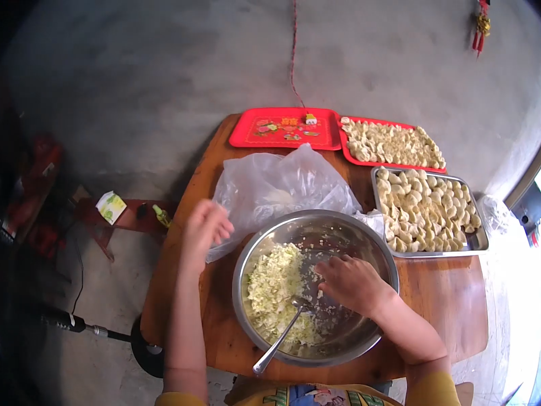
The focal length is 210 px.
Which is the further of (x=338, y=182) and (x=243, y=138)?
(x=243, y=138)

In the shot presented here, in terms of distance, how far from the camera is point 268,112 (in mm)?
769

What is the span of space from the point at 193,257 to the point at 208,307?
0.16 meters

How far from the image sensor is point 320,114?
726 mm

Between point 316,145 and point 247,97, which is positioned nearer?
point 316,145

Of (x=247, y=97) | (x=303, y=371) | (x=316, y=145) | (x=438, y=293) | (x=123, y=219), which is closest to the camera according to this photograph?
(x=303, y=371)

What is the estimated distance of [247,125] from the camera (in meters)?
0.73

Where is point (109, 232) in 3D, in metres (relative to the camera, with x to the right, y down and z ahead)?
(-1.327, 0.226, 1.319)

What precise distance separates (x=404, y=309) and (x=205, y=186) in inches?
21.90

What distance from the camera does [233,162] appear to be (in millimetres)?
526

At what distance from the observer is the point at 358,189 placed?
1.700 ft

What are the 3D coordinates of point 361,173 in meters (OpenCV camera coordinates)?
(0.260, -0.086, 0.550)

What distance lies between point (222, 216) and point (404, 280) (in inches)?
15.31

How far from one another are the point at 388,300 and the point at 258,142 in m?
0.59

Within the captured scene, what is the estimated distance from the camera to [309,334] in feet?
1.03

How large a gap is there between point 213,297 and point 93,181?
2.35 m

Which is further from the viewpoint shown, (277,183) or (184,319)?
(277,183)

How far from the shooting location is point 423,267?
1.165ft

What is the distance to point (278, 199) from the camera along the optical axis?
1.505 ft

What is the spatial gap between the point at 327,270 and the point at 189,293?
21.9 cm

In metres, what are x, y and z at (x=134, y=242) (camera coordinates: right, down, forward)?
(-1.108, 0.309, 1.413)

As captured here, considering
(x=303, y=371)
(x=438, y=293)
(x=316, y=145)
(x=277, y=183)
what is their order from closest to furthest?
(x=303, y=371) → (x=438, y=293) → (x=277, y=183) → (x=316, y=145)

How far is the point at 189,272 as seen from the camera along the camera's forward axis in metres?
0.29
